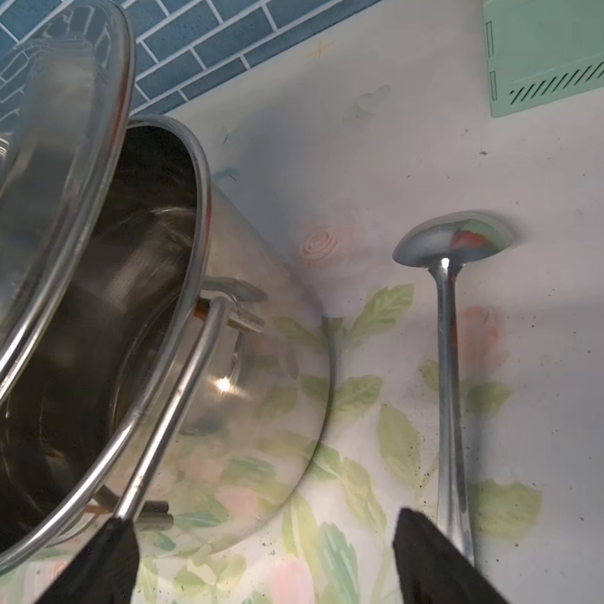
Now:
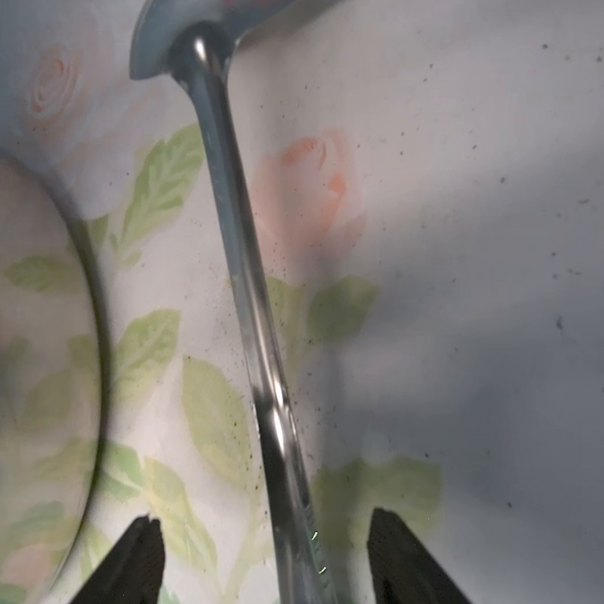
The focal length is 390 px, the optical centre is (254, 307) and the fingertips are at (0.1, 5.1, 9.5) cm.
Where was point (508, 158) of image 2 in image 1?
[593, 341]
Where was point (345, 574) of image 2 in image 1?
[475, 546]
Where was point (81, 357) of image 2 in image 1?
[314, 389]
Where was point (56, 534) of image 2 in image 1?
[265, 488]
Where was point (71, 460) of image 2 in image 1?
[290, 447]
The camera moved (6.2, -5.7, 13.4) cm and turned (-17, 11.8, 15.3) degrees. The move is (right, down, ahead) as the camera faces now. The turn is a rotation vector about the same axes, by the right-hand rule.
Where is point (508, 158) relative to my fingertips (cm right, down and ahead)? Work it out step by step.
In image 1: (593, 341)
Lens distortion: small
Without the rotation = (593, 341) rotated by (17, -11.8, -15.3) degrees = (467, 155)
Shift in x = 467 - 508 = -41 px
Pixels from centre = 467 - 254 = 213 px
Depth = (focal length · move right - pixels from centre · move ahead) / shift = (390 · 6.2 - 213 · 13.4) / (-41) = (2418 - 2854.2) / (-41) = -436.2 / (-41) = 10.6 cm
Right of the camera ≈ 7.0 cm
Down from the camera ≈ -3.8 cm
Offset = (right, down, depth) - fingertips = (7.0, -3.8, 10.6) - (0.1, 5.1, 9.5) = (6.9, -8.9, 1.1) cm
Is that point where the fingertips would close? no
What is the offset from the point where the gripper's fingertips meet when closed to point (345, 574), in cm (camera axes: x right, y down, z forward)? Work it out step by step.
In image 1: (475, 546)
Lens distortion: small
Without the rotation = (475, 546) rotated by (17, -11.8, -15.3) degrees = (394, 352)
Shift in y = 352 - 574 = -222 px
Pixels from centre = 352 - 307 = 45 px
Depth = (focal length · move down - pixels from centre · move ahead) / shift = (390 · (-5.7) - 45 · 13.4) / (-222) = (-2223 - 603) / (-222) = -2826 / (-222) = 12.7 cm
Right of the camera ≈ 3.0 cm
Down from the camera ≈ 8.1 cm
Offset = (right, down, depth) - fingertips = (3.0, 8.1, 12.7) - (0.1, 5.1, 9.5) = (2.9, 3.0, 3.2) cm
Is that point where the fingertips would close? no
